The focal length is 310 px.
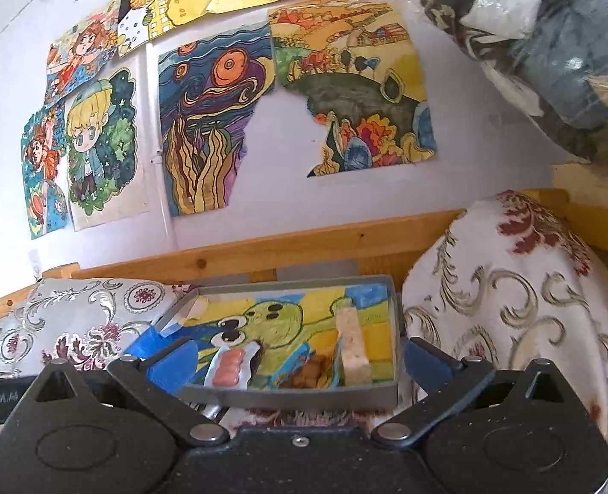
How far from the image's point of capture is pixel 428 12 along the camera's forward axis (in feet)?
1.090

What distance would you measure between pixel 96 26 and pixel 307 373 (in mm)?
940

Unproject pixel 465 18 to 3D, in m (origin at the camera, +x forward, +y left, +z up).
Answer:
(0.284, -0.201, 0.289)

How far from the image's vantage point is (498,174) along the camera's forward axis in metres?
0.504

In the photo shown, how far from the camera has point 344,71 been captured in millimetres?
510

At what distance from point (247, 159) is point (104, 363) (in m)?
0.422

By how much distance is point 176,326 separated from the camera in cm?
47.4

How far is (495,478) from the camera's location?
33 mm

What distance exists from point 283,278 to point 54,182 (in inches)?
26.99

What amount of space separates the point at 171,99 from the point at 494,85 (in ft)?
1.951

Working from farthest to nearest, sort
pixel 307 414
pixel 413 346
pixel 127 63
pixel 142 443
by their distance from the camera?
pixel 127 63
pixel 307 414
pixel 413 346
pixel 142 443

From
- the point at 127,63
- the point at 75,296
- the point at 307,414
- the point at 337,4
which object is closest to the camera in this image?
the point at 307,414

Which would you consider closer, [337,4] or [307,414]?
[307,414]

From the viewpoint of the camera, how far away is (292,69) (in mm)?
524

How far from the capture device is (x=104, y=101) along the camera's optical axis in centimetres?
59.0

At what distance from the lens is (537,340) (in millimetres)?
200

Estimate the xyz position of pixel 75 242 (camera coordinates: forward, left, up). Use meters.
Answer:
(0.666, 0.584, 0.018)

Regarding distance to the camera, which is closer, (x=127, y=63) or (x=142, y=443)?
(x=142, y=443)

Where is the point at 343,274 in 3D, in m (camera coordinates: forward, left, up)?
(0.515, -0.064, -0.044)

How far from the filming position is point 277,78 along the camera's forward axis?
0.533m

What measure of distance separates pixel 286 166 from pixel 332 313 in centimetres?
27.5

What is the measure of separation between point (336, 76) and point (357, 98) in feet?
0.181
